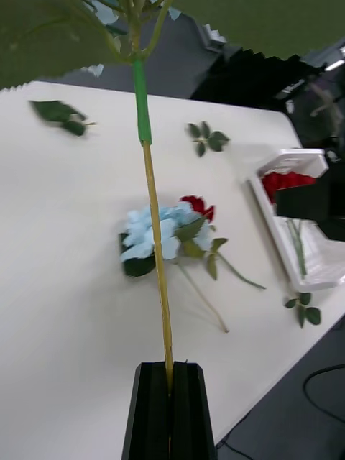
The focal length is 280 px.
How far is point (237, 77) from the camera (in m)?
1.38
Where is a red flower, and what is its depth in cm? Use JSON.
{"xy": [198, 205], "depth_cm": 56.9}
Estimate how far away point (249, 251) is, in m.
0.71
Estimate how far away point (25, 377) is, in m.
0.37
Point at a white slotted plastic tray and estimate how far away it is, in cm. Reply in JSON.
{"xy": [325, 262], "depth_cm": 86.8}
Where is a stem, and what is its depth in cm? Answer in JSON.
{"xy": [182, 269], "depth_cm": 57.3}
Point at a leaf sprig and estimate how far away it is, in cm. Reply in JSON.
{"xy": [203, 136], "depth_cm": 74.4}
